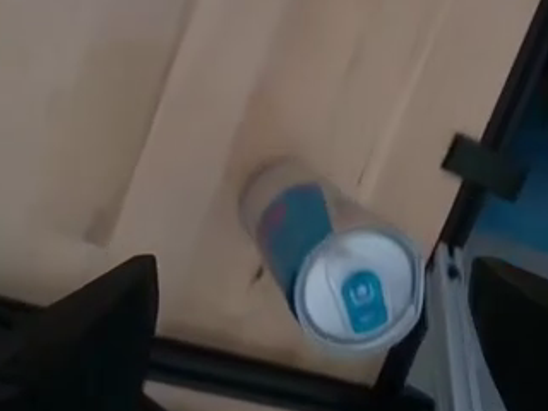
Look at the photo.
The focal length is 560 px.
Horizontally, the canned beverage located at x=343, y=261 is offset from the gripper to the right.
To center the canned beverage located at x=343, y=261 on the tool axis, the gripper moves 1.4 cm to the right and 3.9 cm down.
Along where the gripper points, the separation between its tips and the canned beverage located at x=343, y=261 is 8.7 cm.
